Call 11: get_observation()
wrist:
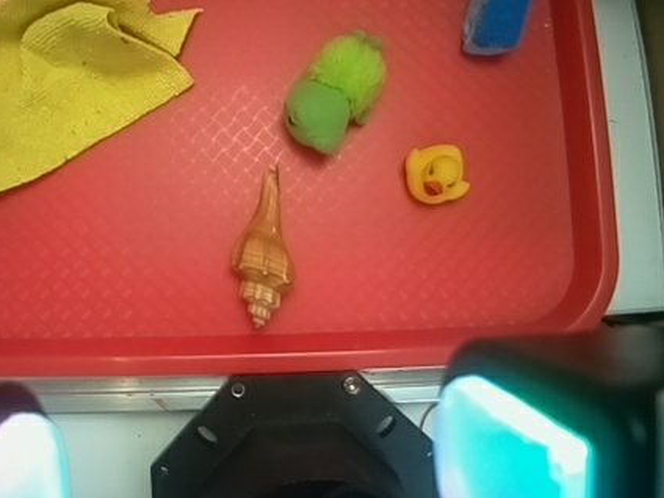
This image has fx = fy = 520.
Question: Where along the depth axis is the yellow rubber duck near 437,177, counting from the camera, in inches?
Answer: 11.0

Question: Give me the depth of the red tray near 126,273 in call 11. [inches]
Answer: 10.6

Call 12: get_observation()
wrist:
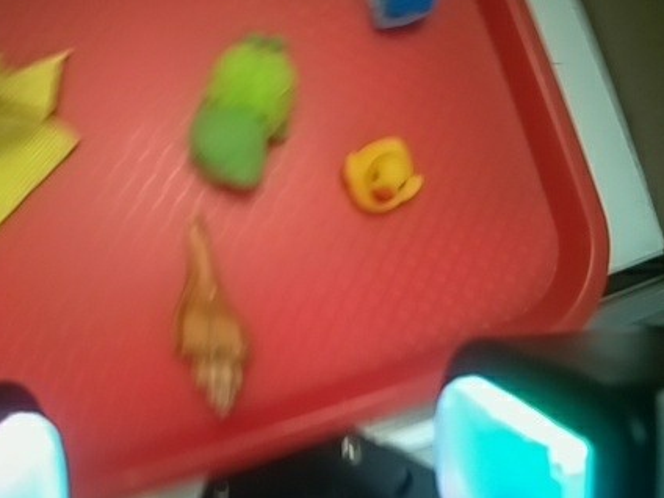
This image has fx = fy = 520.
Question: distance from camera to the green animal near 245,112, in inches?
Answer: 8.2

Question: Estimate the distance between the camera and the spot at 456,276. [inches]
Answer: 10.2

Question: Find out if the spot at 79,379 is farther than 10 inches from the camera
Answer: no

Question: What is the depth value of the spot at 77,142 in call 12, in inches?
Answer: 8.8

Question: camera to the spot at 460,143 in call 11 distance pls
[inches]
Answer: 11.9

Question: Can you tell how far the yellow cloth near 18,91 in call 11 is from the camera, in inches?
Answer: 10.2

